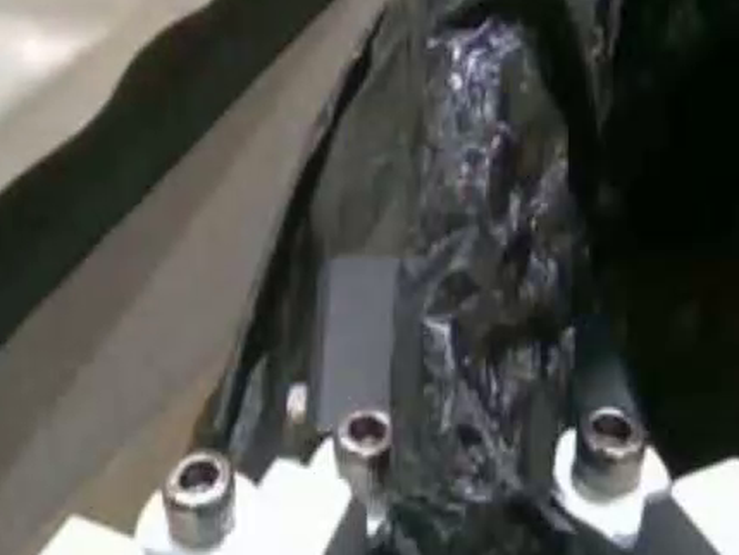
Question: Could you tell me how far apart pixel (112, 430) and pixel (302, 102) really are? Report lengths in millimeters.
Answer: 211 mm

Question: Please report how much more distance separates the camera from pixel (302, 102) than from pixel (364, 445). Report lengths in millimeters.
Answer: 489 mm

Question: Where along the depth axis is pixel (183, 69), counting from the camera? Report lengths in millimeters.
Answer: 441 mm

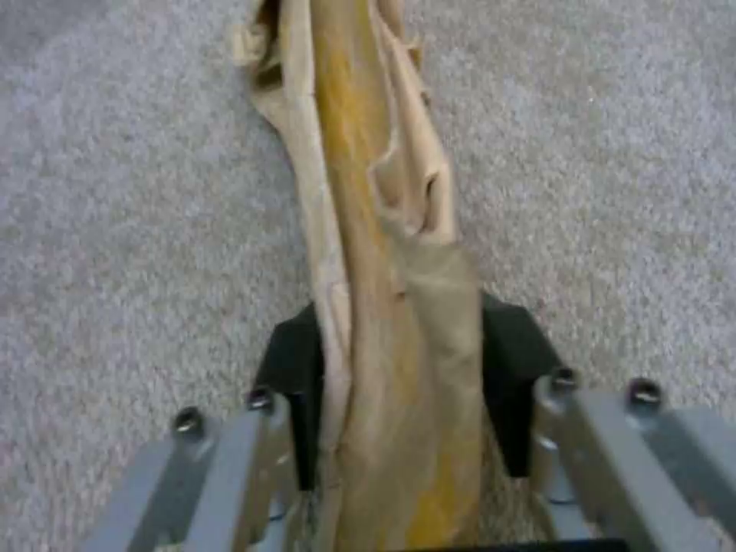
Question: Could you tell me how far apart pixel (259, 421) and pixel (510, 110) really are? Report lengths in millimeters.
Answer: 141 mm

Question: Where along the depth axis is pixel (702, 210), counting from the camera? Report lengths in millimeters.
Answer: 145 mm

